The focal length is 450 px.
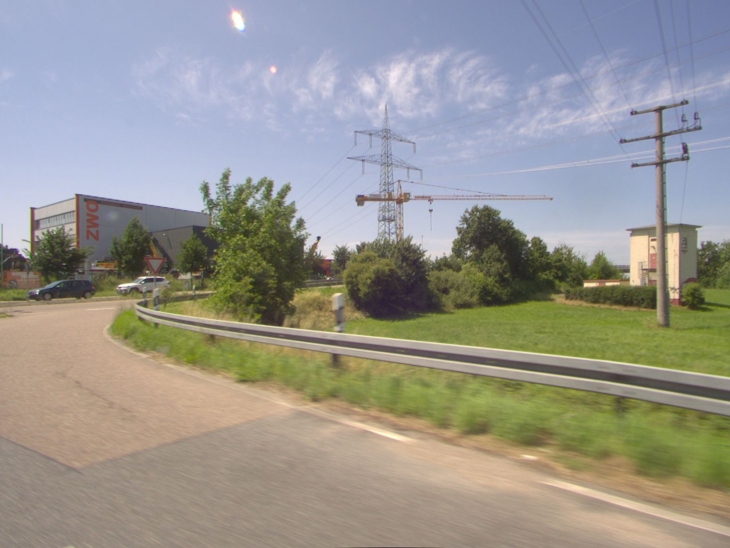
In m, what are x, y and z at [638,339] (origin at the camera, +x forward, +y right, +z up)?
(24.79, 15.66, -3.58)

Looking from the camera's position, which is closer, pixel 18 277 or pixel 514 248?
pixel 18 277

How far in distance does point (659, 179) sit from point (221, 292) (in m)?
33.4

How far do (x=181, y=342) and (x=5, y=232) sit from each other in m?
49.9

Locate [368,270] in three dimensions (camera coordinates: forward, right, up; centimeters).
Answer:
(4298, 41, 33)

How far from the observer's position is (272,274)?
23409 mm

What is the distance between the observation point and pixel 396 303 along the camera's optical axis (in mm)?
45858

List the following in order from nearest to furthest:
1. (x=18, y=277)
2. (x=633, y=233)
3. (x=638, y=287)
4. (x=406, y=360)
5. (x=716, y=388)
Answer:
(x=406, y=360)
(x=716, y=388)
(x=18, y=277)
(x=638, y=287)
(x=633, y=233)

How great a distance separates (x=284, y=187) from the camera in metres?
26.6

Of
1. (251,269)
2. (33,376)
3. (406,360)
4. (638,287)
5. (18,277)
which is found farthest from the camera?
(638,287)

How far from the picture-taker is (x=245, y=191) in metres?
27.5

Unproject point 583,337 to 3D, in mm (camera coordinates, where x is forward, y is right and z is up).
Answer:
(26241, 13155, -3693)

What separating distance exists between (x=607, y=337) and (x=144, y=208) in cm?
7480

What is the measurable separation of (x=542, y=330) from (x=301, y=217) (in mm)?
17698

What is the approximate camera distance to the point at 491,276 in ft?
214

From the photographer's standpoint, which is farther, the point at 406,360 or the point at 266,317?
the point at 266,317

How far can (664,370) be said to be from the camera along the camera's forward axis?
1519 centimetres

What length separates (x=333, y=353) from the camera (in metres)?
6.73

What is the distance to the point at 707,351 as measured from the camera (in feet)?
63.4

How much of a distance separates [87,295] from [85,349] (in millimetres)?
28406

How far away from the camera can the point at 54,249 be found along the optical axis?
48.3m

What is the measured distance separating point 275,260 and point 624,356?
19.6 metres

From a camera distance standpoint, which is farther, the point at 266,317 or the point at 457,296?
the point at 457,296
